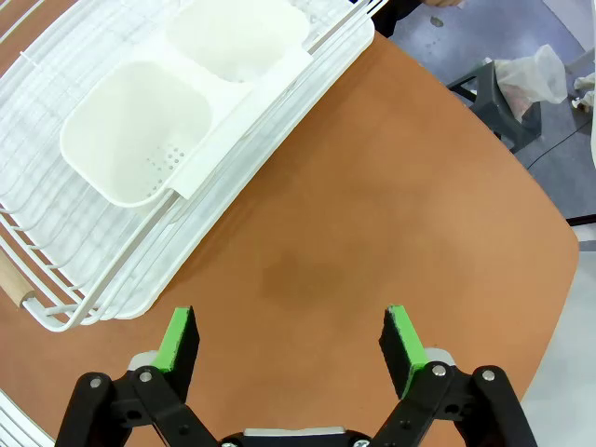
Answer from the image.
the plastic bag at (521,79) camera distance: 868 millimeters.
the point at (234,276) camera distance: 290 millimeters.
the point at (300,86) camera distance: 302 millimeters.
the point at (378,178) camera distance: 322 millimeters.
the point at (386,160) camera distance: 326 millimeters.
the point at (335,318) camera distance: 300 millimeters.
